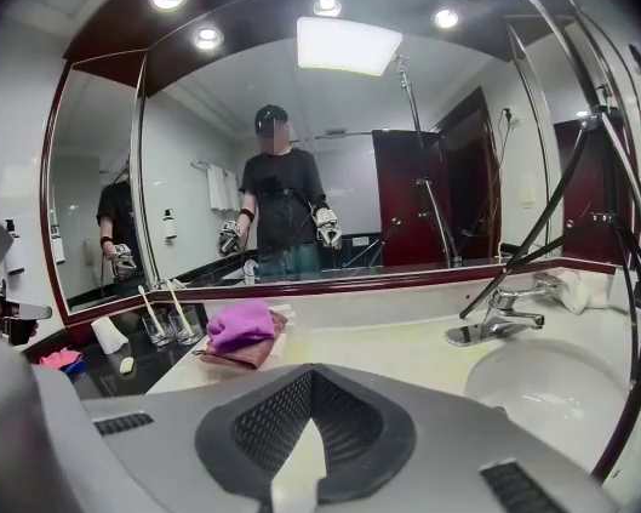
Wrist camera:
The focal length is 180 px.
How far does the point at <341, 215> lie from the point of view of this shot? Report lengths in centimetres. Format: JSON
Answer:
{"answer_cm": 243}
Judging from the image, how far is the point at <212, 141> from the point at <341, 215>? Report lengths in centimetres. Format: JSON
Answer:
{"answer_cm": 171}
Find the depth of the point at <296, 114>. Report lengths in centimetres. Format: JSON
Answer:
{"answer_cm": 157}
Check which of the point at <332, 172> and the point at <201, 129> is farther from the camera. Format: JSON
Answer:
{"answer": "point at <332, 172>"}
What distance is the point at <400, 180> from the camera at? Report lengths in centimetres. Format: JSON
Answer:
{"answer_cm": 159}
